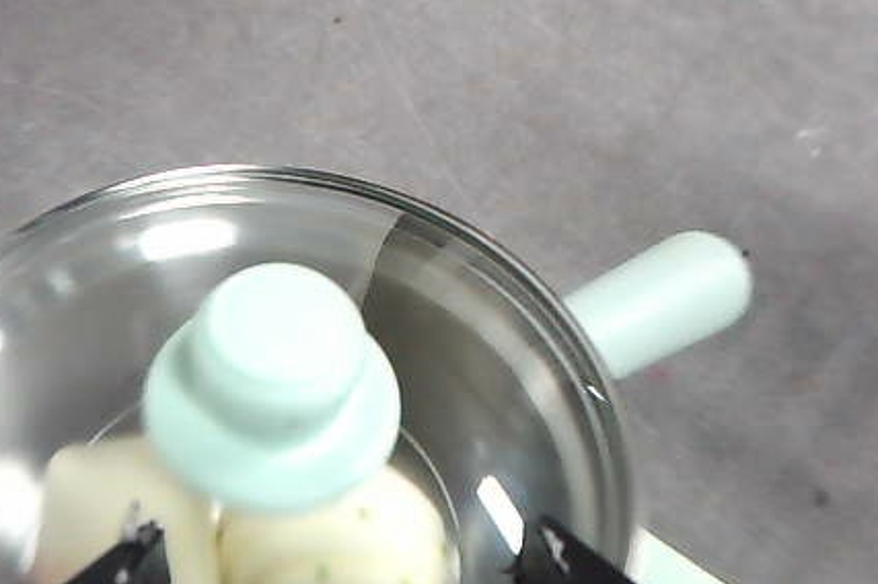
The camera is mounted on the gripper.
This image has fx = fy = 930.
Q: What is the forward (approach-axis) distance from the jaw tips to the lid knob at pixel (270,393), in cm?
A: 3.8 cm more.
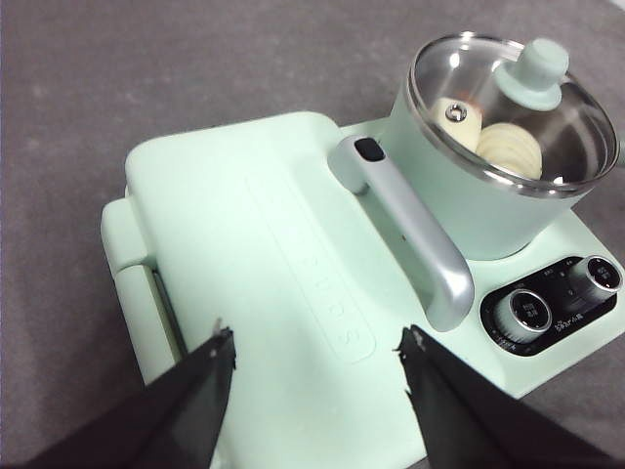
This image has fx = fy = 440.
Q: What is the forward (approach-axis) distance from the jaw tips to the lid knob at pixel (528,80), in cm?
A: 20.7 cm more.
